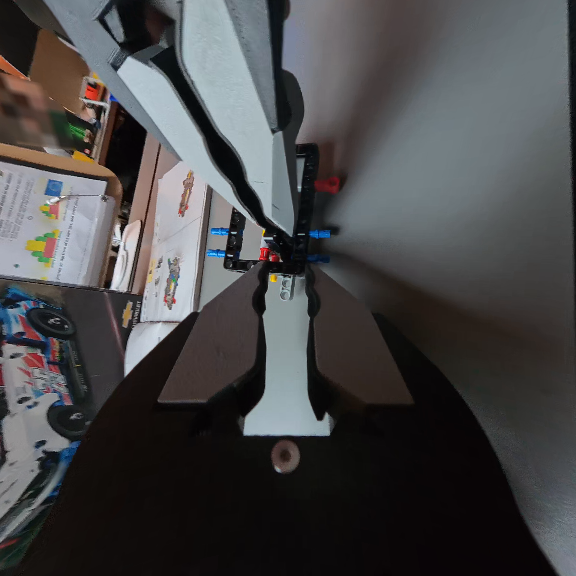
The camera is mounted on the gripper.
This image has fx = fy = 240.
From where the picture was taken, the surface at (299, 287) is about 6.7 inches away.
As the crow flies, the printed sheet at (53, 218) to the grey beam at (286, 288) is 20.2 inches.
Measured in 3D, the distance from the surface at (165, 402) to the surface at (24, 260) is 21.5 inches.
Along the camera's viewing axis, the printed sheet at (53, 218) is 17.0 inches out.
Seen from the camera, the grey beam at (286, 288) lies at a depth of 6.3 inches.
